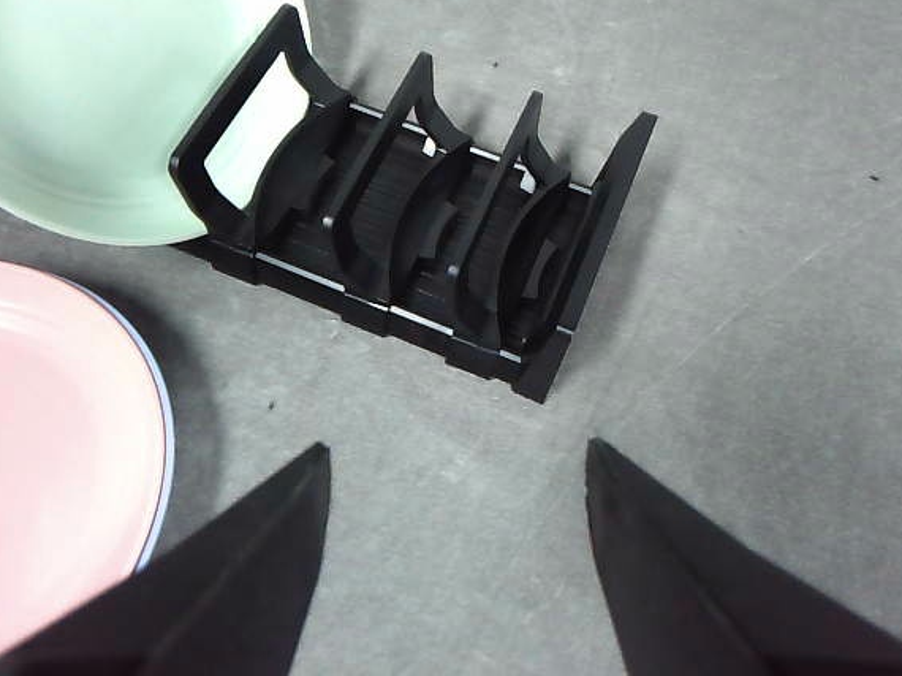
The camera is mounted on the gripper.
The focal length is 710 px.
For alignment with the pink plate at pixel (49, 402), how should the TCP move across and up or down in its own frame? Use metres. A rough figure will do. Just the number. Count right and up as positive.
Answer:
(-0.18, -0.09)
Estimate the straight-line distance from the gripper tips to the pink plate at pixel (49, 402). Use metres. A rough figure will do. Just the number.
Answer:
0.26
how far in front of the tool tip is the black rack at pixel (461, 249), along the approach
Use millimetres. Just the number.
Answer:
169
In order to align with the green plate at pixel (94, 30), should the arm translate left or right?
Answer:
left
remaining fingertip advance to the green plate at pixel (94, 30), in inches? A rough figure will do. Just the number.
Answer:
9
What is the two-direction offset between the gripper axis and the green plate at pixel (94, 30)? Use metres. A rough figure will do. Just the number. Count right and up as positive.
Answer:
(-0.16, 0.07)
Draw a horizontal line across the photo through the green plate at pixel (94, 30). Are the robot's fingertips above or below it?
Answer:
below
